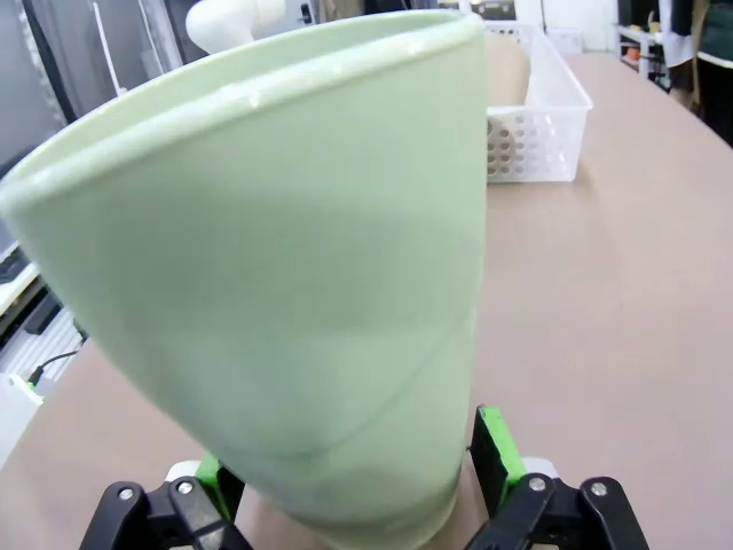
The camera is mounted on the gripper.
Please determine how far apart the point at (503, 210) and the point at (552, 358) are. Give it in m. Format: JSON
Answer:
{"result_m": 0.144}
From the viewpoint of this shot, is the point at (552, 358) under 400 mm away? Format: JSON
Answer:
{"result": true}
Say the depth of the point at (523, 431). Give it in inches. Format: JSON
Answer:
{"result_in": 6.5}
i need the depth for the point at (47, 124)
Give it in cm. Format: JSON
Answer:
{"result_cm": 185.8}
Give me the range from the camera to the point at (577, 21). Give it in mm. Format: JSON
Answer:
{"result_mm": 2721}
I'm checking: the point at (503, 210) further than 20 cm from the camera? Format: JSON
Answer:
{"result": true}
